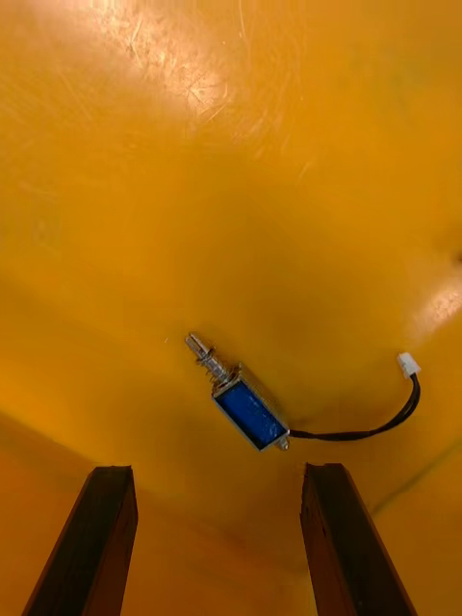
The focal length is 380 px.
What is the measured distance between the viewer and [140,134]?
0.393 ft

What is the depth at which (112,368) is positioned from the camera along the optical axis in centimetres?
14.8

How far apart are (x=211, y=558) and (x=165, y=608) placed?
0.107 ft

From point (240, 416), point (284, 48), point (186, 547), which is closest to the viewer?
point (284, 48)

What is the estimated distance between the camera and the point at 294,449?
0.164m

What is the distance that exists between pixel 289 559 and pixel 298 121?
19.8 cm

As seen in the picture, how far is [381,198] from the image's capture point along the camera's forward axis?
0.129 m

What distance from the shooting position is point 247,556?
7.01 inches

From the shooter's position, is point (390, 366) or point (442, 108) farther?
point (390, 366)

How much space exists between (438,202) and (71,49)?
0.128 meters

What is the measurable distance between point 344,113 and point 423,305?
0.076 m

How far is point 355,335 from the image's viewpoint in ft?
0.479

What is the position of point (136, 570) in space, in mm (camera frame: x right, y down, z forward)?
(-33, 103, 142)

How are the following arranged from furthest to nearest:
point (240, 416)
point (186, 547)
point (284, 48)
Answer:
point (186, 547) > point (240, 416) > point (284, 48)

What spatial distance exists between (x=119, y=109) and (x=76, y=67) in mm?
17

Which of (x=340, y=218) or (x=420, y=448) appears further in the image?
(x=420, y=448)

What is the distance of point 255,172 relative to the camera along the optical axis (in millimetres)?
125

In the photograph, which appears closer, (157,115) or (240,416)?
(157,115)

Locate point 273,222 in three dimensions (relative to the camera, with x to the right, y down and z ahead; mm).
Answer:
(18, -26, 130)

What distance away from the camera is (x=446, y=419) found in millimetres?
160

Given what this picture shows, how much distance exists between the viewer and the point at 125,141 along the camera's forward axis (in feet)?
0.395

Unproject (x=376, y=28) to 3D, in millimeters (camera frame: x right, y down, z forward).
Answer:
(46, -81, 112)

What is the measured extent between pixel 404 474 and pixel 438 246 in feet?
0.341
